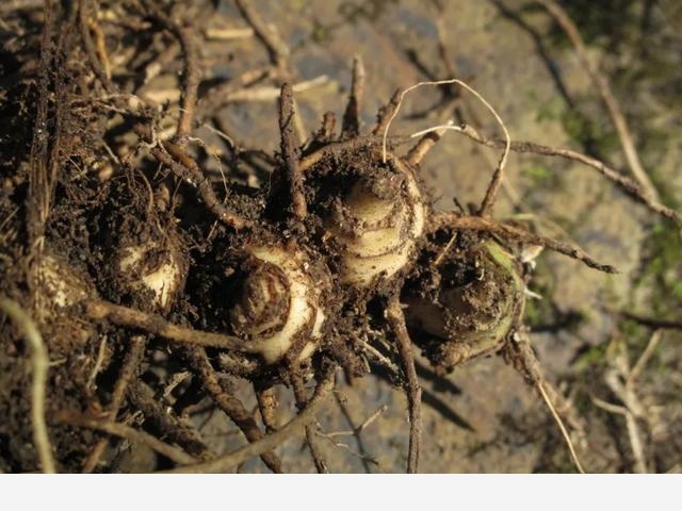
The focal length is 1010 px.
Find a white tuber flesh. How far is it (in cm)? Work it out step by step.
Position in the image: (379, 231)
Edge pixels: (350, 284), (411, 174)
Size in pixels = √((411 − 350)² + (284 − 174)²) = 126 px
Physical size ≈ 2.7 cm
Distance = focal length × physical size / size in pixels = 1010 × 2.7 / 126 = 21.6 cm
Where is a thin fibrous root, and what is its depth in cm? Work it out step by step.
Position in the image: (567, 154)
Edge pixels: (413, 133), (680, 216)
Size in pixels = √((680 − 413)² + (216 − 133)²) = 280 px
Physical size ≈ 6.6 cm
Distance = focal length × physical size / size in pixels = 1010 × 6.6 / 280 = 23.8 cm
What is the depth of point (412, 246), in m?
0.22
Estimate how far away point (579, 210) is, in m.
0.29
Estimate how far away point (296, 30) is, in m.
0.29
